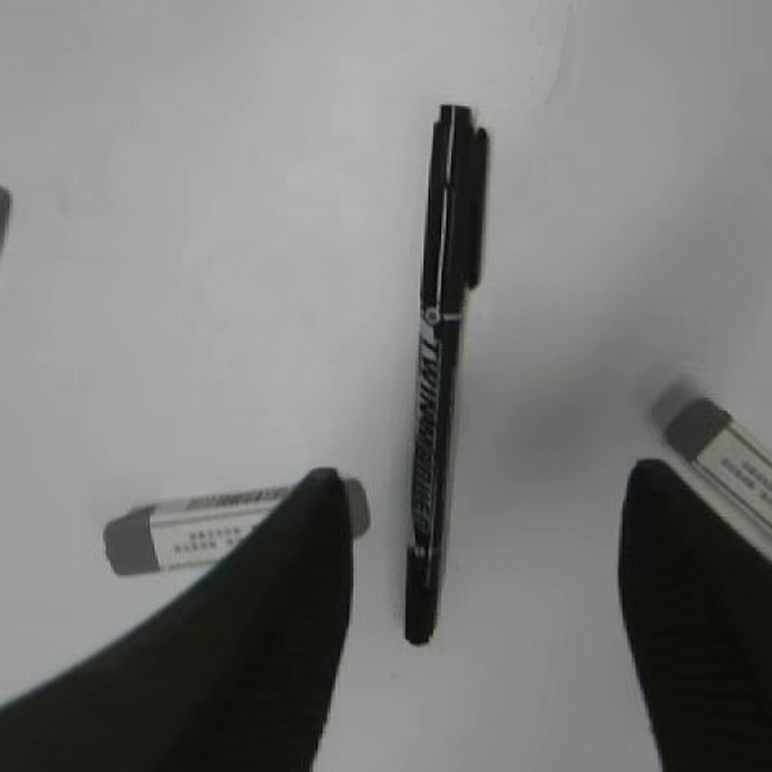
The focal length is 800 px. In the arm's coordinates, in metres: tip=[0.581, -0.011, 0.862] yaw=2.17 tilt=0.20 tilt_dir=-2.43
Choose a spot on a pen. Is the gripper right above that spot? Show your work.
Pen: at (445, 359)
Where the gripper would land: (491, 378)
Error right in the picture ≈ -0.012 m
Error up in the picture ≈ 0.007 m
Picture right, in the arm's axes = (cos(yaw), sin(yaw)) = (cos(2.17), sin(2.17)) = (-0.564, 0.826)
Picture up, in the arm's axes = (-sin(yaw), cos(yaw)) = (-0.826, -0.564)
Move = error right × picture right + error up × picture up = -0.012 × (-0.564, 0.826) + 0.007 × (-0.826, -0.564) = (0.001, -0.014) m
Goal = tip + move = (0.581, -0.011) + (0.001, -0.014) = (0.582, -0.025) m
Distance to move = √(0.001² + (-0.014)²) = 0.014 m
Lined up (within 0.02 m)? 0.014 < 0.02, so yes
